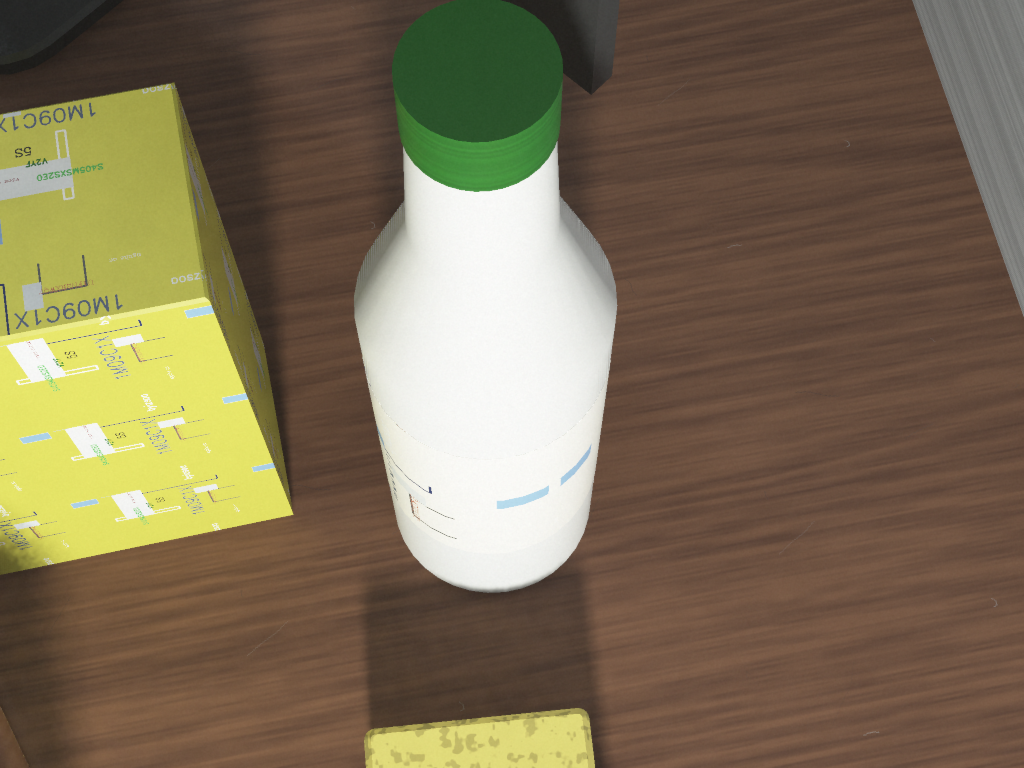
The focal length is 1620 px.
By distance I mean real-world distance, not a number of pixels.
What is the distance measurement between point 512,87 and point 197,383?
0.145 meters

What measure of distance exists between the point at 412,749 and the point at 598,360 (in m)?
0.139

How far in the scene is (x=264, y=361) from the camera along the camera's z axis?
50.3 cm

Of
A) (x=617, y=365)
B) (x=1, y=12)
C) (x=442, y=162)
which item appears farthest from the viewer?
(x=1, y=12)

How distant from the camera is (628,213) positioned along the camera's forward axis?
536mm

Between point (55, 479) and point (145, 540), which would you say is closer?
point (55, 479)

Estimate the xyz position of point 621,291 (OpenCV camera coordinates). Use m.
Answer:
(0.035, -0.030, 0.525)

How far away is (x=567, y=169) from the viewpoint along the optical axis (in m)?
0.542

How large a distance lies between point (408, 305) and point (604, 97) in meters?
0.233

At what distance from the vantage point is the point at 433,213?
12.12 inches

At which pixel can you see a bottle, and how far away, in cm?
(485,307), 33.2 cm

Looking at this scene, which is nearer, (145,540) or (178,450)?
(178,450)

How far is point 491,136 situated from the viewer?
0.279 m

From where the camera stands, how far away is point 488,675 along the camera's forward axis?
47.6cm

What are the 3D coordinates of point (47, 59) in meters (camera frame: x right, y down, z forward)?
(-0.159, -0.111, 0.557)

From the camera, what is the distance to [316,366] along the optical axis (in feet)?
1.687

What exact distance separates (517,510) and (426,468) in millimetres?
32

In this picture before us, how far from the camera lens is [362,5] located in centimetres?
56.8
